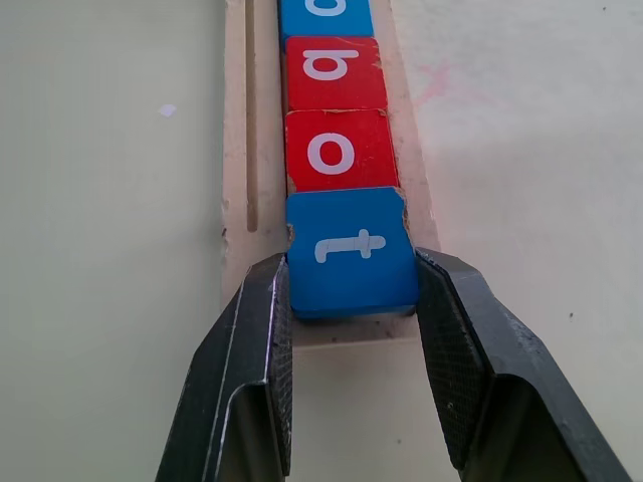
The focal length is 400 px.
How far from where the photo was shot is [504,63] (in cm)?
14.8

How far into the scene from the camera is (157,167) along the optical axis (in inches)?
4.92

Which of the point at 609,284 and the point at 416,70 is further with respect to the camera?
the point at 416,70

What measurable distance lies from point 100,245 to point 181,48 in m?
0.078

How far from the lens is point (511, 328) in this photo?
0.209ft

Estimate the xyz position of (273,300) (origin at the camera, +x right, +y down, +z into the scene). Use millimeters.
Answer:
(-8, 11, 74)

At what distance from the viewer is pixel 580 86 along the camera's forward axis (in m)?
0.145

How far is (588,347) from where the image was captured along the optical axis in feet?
0.357

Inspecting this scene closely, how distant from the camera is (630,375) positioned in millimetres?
106

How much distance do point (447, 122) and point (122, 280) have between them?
0.116m

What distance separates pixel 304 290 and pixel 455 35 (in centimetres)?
12.2

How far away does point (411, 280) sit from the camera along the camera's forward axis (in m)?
0.093

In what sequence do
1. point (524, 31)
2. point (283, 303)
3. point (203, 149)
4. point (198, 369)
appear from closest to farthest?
point (198, 369) → point (283, 303) → point (203, 149) → point (524, 31)

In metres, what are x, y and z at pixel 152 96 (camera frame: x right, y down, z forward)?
(-0.056, -0.049, 0.135)

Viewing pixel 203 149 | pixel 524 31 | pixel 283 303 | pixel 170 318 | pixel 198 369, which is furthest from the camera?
pixel 524 31

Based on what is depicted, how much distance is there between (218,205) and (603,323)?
0.385ft

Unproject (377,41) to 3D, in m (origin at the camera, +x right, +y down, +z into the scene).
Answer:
(0.021, -0.068, 0.135)

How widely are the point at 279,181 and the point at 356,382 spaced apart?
0.060 meters

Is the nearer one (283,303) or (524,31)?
(283,303)

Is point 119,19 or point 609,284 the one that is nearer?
point 609,284

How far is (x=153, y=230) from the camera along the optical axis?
0.384 ft

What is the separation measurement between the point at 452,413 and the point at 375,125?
0.083 m

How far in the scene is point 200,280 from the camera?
11.2 cm
